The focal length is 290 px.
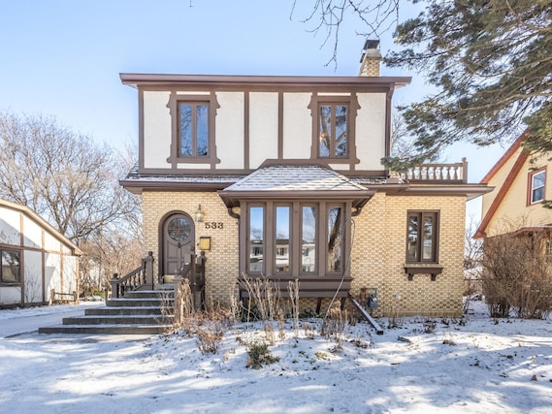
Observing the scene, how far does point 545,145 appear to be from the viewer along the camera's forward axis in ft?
18.8

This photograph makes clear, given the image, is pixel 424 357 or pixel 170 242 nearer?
pixel 424 357

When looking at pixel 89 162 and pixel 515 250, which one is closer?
pixel 515 250

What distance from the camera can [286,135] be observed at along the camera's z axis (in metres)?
9.02

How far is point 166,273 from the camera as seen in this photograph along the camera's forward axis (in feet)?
28.7

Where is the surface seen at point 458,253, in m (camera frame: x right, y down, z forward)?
(5.56, 1.42, 9.00)

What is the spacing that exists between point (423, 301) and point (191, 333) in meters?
6.84

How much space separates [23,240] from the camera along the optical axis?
518 inches

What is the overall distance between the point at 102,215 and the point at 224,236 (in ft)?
56.6

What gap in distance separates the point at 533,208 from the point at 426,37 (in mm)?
13449

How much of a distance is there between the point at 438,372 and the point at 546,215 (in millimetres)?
13839

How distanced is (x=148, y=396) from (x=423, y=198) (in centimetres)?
849

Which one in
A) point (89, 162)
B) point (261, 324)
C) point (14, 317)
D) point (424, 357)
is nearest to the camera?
point (424, 357)

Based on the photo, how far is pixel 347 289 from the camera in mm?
7854

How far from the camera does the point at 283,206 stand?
26.1 feet

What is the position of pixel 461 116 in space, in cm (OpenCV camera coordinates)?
(344, -167, 547)

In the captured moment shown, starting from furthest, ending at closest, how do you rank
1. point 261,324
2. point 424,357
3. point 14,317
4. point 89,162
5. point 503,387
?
1. point 89,162
2. point 14,317
3. point 261,324
4. point 424,357
5. point 503,387

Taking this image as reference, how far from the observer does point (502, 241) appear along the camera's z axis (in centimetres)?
833

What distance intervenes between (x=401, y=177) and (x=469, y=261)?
559cm

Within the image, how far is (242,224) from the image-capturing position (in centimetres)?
796

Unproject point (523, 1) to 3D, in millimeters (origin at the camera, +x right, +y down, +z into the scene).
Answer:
(3192, -2655, 3808)

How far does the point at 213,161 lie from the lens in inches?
351

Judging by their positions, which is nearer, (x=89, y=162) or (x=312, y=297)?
(x=312, y=297)
